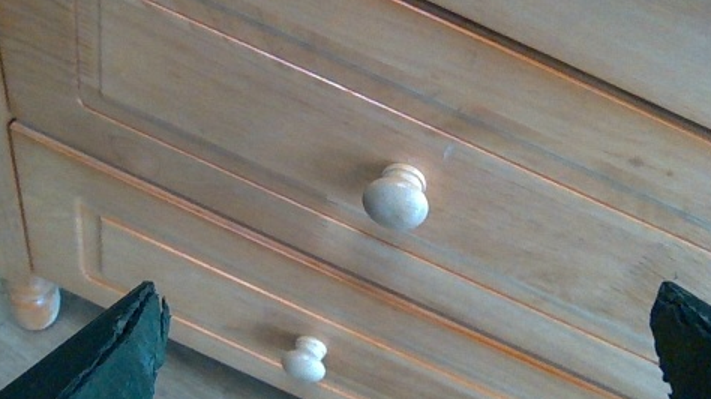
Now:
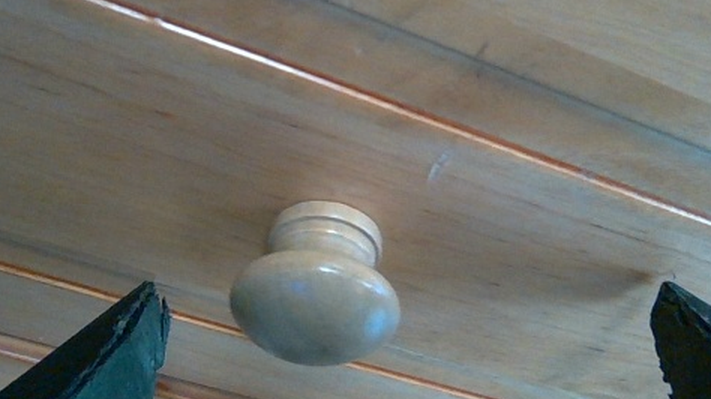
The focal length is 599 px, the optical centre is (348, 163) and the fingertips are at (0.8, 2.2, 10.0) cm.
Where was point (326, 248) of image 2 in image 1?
[401, 177]
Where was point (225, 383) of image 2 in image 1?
[349, 264]
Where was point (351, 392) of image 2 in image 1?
[411, 275]
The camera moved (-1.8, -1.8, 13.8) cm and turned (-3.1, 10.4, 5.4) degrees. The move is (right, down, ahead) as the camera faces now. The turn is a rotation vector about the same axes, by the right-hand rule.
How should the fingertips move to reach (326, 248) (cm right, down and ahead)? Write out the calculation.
Match in image 1: (401, 177)
Lens distortion: small
Without the rotation = (401, 177) rotated by (3.1, -10.4, -5.4) degrees = (292, 145)
Disparity in y = 145 - 248 = -103 px
Pixels from centre = 145 - 163 = -18 px
Depth = (focal length * move down - pixels from centre * move ahead) / disparity = (599 * (-1.8) - (-18) * 13.8) / (-103) = (-1078.2 - (-248.4)) / (-103) = -829.8 / (-103) = 8.1 cm
Right of the camera = (x - centre x) * depth / focal length = (326 - 348) * 8.1 / 599 = -0.3 cm
Down from the camera = (y - centre y) * depth / focal length = (248 - 163) * 8.1 / 599 = 1.1 cm
From the fingertips = (right, down, depth) - fingertips = (-0.3, 1.1, 8.1) - (0.8, 2.2, 10.0) = (-1.1, -1.1, -1.9) cm
Between the fingers? no
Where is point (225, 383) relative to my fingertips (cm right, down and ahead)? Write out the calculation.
Match in image 1: (349, 264)
Lens distortion: small
Without the rotation = (349, 264) rotated by (3.1, -10.4, -5.4) degrees = (248, 237)
Disparity in y = 237 - 383 = -146 px
Pixels from centre = 237 - 163 = 74 px
Depth = (focal length * move down - pixels from centre * move ahead) / disparity = (599 * (-1.8) - 74 * 13.8) / (-146) = (-1078.2 - 1021.2) / (-146) = -2099.4 / (-146) = 14.4 cm
Right of the camera = (x - centre x) * depth / focal length = (225 - 348) * 14.4 / 599 = -3.0 cm
Down from the camera = (y - centre y) * depth / focal length = (383 - 163) * 14.4 / 599 = 5.3 cm
From the fingertips = (right, down, depth) - fingertips = (-3.0, 5.3, 14.4) - (0.8, 2.2, 10.0) = (-3.8, 3.1, 4.4) cm
Between the fingers? no
